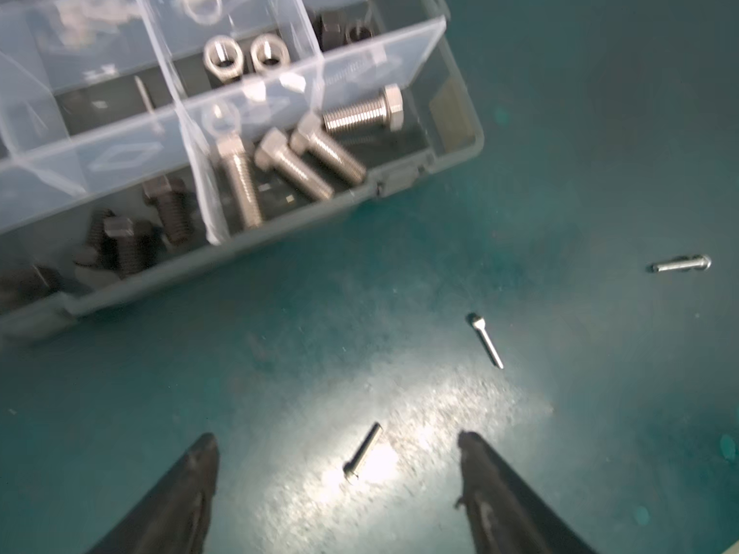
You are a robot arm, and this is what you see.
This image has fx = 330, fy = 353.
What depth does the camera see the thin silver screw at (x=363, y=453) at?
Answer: 208 mm
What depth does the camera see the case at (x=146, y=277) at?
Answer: 145 mm
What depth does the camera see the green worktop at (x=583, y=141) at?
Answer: 257 mm
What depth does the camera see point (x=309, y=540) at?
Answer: 198 mm
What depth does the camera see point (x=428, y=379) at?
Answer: 220 mm
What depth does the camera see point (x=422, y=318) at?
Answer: 221 mm
